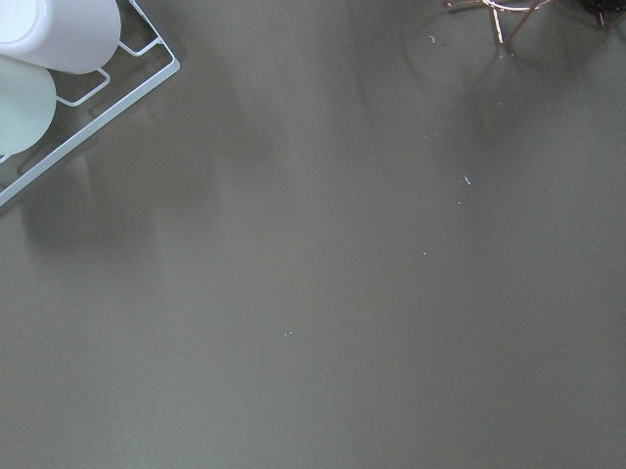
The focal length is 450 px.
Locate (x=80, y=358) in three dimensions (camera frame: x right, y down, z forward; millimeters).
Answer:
(-205, 107, 400)

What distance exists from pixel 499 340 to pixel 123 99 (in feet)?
1.26

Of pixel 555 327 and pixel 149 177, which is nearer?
pixel 555 327

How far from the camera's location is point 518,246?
0.38 m

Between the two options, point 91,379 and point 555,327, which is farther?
point 91,379

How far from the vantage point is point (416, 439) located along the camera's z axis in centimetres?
37.6

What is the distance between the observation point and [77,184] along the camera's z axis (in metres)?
0.41

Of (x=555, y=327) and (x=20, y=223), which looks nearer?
(x=555, y=327)

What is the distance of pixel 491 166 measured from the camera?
1.265 feet

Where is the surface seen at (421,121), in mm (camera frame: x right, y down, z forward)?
(93, -100, 392)

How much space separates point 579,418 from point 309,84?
35.9cm

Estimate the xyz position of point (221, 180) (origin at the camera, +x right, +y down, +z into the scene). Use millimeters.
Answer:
(-81, -50, 401)

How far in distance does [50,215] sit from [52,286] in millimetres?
64

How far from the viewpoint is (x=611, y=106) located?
382 mm

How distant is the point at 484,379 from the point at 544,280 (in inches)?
3.76

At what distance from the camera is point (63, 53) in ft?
1.01

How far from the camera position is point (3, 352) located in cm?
40.5

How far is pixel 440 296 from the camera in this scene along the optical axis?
38.2cm

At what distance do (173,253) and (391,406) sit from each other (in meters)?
0.23

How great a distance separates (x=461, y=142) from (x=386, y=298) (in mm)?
148

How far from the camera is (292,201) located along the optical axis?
39.6 cm
